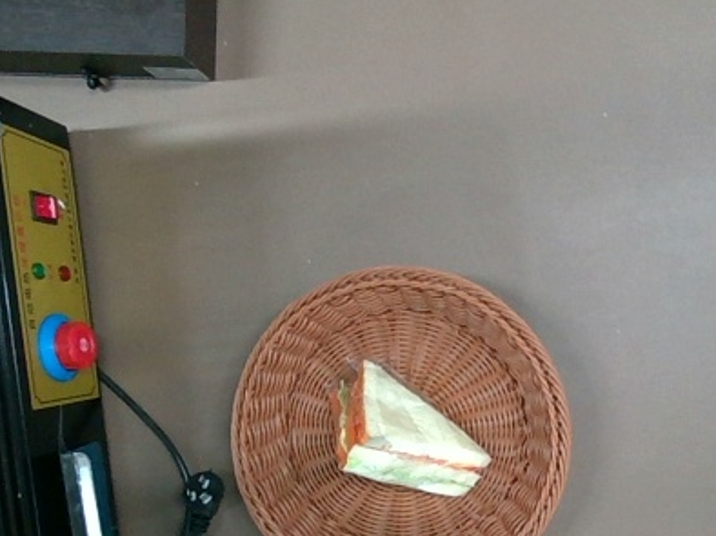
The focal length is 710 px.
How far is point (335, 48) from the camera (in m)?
0.646
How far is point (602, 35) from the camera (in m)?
0.635
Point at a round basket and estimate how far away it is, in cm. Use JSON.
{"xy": [297, 522], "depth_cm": 63.2}
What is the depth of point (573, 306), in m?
0.647
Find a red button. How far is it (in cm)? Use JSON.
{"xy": [68, 344], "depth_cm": 58.5}
